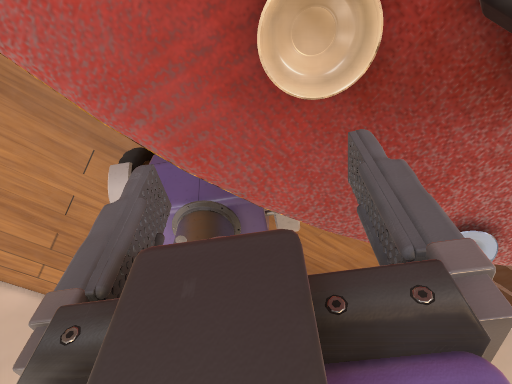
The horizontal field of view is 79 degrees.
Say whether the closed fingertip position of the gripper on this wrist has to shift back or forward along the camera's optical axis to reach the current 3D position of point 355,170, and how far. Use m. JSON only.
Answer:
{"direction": "back", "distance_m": 0.019}

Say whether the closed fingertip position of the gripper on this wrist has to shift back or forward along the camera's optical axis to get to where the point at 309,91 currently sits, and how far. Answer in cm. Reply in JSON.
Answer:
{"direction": "forward", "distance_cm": 9.3}

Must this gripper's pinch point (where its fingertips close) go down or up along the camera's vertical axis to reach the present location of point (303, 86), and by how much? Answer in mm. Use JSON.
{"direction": "up", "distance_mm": 76}

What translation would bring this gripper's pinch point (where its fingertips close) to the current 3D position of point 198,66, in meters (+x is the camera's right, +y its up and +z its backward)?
(-0.048, 0.097, -0.107)

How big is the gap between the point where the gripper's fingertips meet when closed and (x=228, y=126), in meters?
0.153

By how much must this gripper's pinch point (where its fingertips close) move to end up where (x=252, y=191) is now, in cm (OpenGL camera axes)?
(-0.2, -1.0, -18.9)

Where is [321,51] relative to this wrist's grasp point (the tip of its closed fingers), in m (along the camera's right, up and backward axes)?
(0.055, 0.104, -0.095)

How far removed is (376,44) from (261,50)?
0.084m

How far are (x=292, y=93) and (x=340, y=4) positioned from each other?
72mm

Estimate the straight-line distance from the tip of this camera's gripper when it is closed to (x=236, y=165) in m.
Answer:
0.170

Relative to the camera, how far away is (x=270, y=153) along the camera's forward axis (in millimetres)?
318

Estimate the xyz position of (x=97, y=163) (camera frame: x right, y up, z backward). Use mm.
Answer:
(-608, 109, -1188)

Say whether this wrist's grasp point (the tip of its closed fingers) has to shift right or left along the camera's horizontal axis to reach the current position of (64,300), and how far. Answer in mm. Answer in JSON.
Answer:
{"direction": "left", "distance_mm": 55}

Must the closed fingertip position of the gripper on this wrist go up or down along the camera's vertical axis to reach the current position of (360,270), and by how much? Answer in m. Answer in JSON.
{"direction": "down", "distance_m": 0.029}

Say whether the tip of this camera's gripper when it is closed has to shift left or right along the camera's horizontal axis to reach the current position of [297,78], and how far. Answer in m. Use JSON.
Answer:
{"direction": "right", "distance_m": 0.036}

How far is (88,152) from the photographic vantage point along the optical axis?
115.8cm

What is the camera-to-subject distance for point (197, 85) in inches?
10.83

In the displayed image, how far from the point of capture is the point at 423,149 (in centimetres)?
31.9

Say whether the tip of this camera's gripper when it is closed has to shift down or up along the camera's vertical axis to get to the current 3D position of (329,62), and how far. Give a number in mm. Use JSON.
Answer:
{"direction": "up", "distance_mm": 96}

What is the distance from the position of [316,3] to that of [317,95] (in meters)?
0.066
